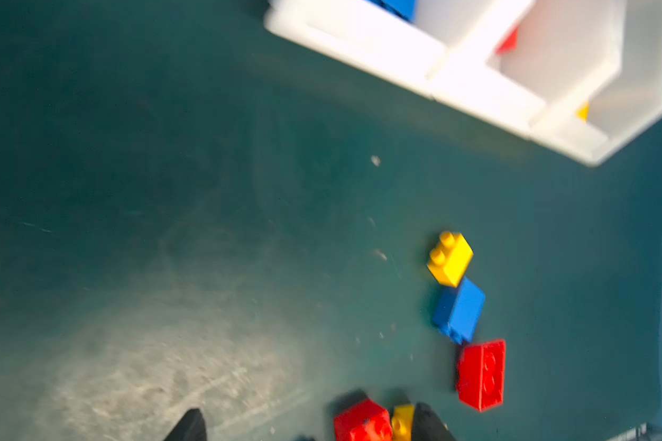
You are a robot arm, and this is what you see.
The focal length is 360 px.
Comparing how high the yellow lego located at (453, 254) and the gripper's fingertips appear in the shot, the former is higher.
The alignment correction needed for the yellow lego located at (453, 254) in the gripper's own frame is 4.3 in right and 2.4 in down.
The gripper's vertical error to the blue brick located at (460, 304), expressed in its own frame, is 3.8 in down.
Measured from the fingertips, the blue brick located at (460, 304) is 8.3 in away.
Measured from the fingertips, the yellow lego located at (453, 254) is 7.9 in away.
